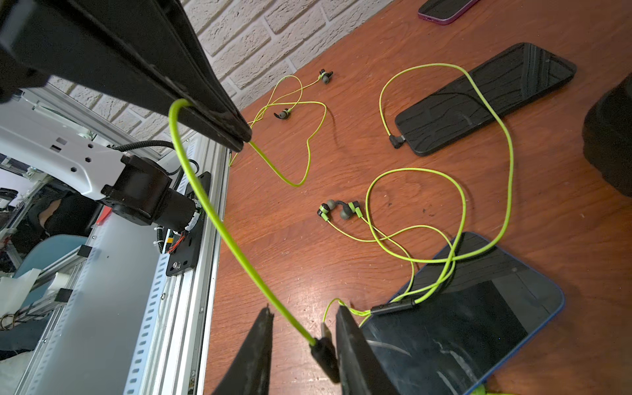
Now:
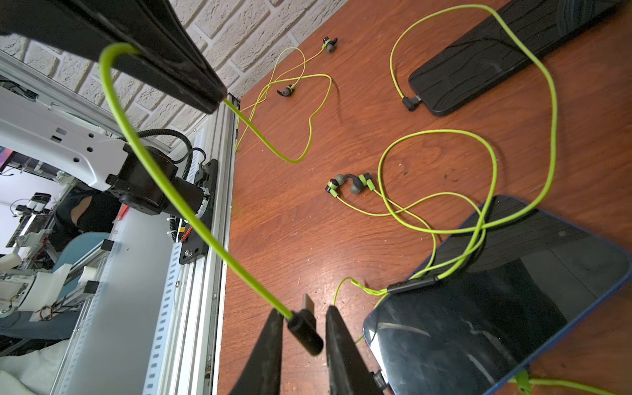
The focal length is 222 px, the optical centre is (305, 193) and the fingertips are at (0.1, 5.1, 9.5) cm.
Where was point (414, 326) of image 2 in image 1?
[393, 344]
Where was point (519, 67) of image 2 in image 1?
[486, 122]
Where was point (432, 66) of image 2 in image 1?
[416, 112]
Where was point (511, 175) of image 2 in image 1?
[477, 215]
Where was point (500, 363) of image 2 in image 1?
[463, 379]
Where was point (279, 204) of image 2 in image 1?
[271, 223]
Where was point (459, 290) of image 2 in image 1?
[432, 314]
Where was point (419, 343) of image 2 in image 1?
[397, 360]
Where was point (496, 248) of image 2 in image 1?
[463, 278]
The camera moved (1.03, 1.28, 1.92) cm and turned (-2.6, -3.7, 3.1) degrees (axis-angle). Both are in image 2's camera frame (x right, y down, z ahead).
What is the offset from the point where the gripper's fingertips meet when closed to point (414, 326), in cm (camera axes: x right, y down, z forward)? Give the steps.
Same point in image 1: (393, 344)
Lens distortion: small
Without the rotation = (393, 344) rotated by (2.6, 3.7, -3.1) degrees = (415, 328)
Disparity in y = 328 - 326 = 2 px, too small to triangulate
Estimated depth ≈ 15.5 cm
Right of the camera ≈ 7.6 cm
Down from the camera ≈ 8.6 cm
From the fingertips = (right, down, depth) - fingertips = (7.6, 8.6, 15.5) - (0.1, 5.1, 9.5) = (7.5, 3.5, 6.0) cm
Between the fingers? no
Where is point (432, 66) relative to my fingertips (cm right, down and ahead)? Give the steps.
Same point in image 1: (416, 112)
Lens distortion: small, but non-square pixels can throw off triangulation
Estimated depth ≈ 22.9 cm
Right of the camera ≈ 13.2 cm
Down from the camera ≈ -12.2 cm
From the fingertips = (right, down, depth) - fingertips = (13.2, -12.2, 22.9) - (0.1, 5.1, 9.5) = (13.1, -17.3, 13.4) cm
Between the fingers? no
